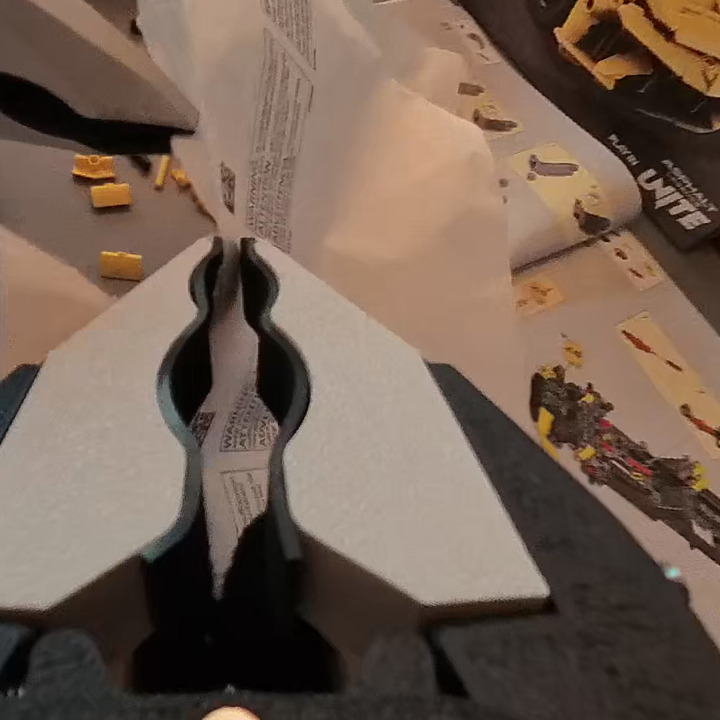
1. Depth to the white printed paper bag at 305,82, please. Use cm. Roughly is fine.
16
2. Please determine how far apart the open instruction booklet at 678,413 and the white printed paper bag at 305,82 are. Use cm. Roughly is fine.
38
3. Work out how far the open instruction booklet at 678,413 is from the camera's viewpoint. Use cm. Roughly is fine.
46
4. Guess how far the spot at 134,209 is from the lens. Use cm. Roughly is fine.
39
